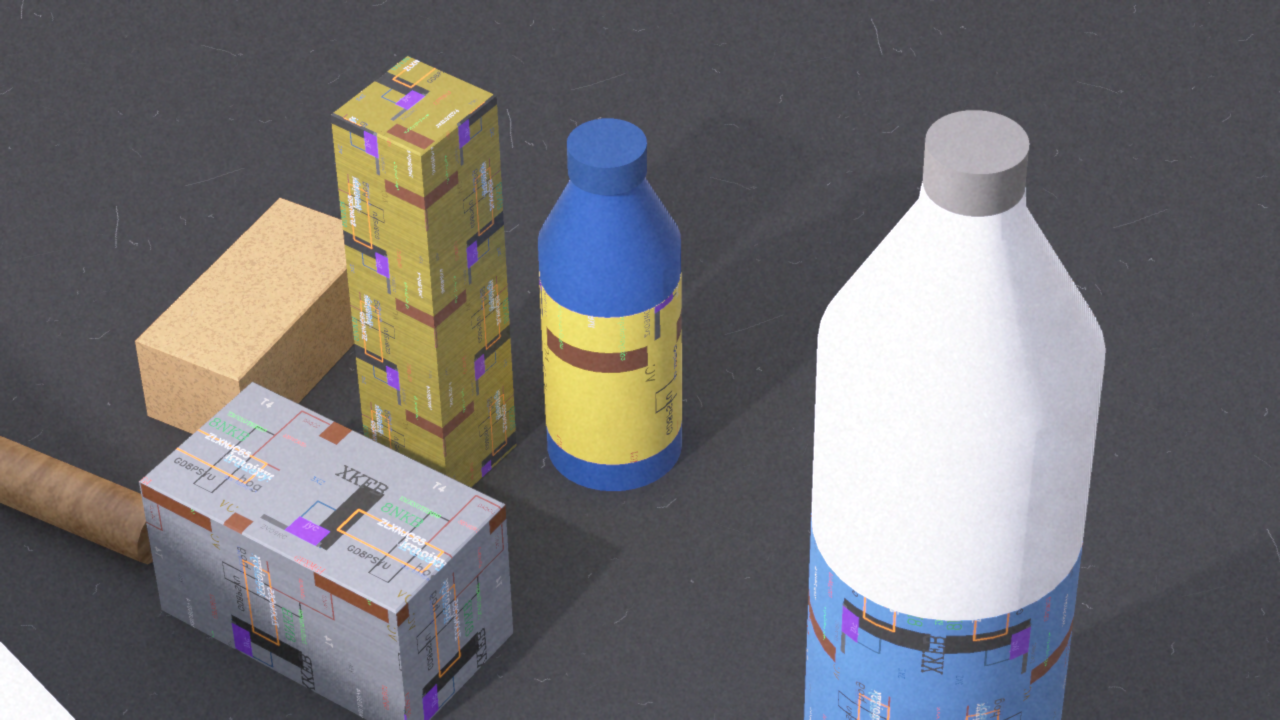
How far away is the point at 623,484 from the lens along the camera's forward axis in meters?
1.20

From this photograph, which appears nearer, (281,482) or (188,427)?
(281,482)

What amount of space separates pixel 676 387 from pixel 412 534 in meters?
0.15

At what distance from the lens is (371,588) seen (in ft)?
3.51

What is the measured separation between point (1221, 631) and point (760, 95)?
0.38 meters

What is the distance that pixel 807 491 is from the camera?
1.20 metres

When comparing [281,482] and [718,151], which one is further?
[718,151]

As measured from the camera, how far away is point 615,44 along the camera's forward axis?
142.9 centimetres

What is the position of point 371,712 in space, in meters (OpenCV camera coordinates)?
(-0.100, 0.131, 1.111)

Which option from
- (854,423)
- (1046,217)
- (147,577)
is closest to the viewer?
(854,423)

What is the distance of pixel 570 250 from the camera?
1.13 metres

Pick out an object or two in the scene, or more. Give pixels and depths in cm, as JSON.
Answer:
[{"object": "box", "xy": [252, 320], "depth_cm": 121.9}]

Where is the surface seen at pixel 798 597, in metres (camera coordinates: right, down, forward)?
(0.061, 0.092, 1.160)

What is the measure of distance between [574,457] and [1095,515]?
0.685ft

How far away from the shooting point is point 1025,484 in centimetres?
90.5

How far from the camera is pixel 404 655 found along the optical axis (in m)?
1.08

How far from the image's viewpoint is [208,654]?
1.14 meters

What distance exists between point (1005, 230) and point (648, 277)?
11.09 inches
